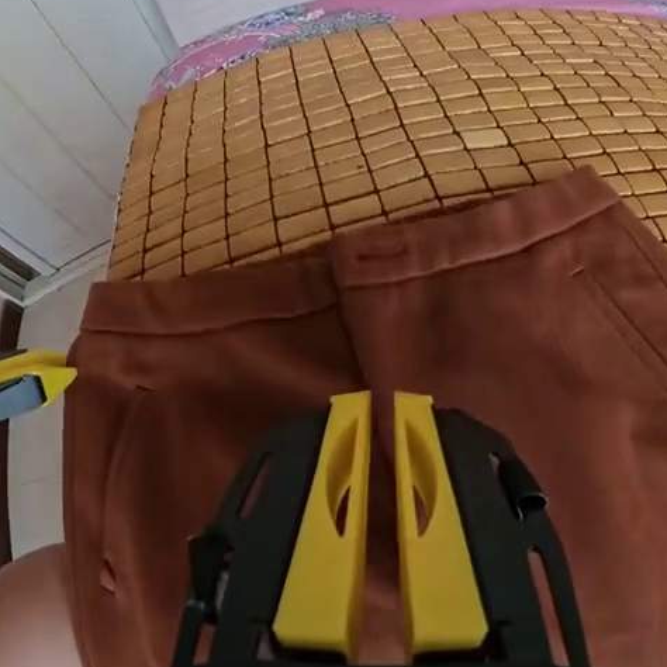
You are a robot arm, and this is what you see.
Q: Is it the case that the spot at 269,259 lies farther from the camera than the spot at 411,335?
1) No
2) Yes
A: 2) Yes
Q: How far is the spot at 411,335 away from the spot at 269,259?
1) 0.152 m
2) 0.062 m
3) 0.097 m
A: 3) 0.097 m
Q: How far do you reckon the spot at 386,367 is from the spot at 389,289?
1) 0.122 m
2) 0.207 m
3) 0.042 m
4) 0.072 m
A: 3) 0.042 m
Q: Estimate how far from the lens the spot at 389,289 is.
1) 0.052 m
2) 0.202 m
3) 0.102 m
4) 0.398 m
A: 2) 0.202 m
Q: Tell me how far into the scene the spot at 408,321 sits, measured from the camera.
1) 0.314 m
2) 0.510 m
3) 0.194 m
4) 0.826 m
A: 3) 0.194 m
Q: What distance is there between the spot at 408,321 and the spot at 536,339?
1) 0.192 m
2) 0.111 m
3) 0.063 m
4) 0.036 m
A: 3) 0.063 m
